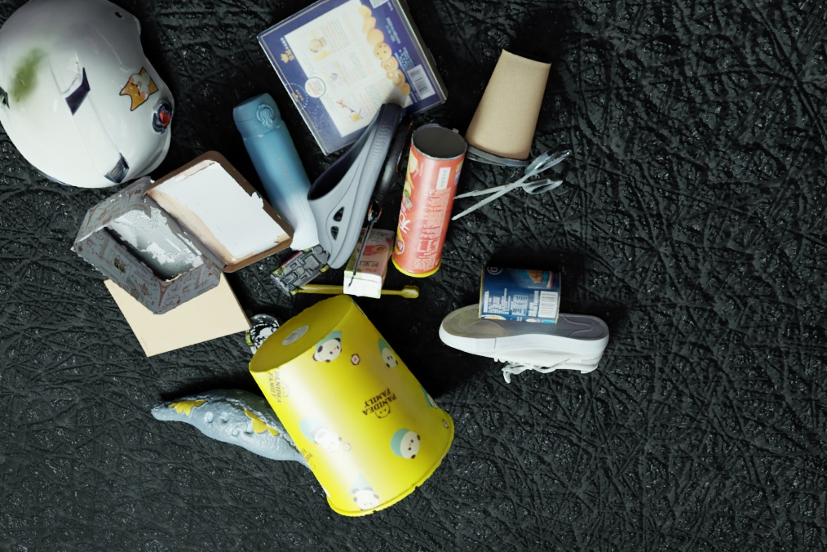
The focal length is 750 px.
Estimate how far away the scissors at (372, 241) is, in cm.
95.1
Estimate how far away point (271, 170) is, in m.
0.999
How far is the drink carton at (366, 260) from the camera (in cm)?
104.9
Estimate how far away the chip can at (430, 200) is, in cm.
98.5
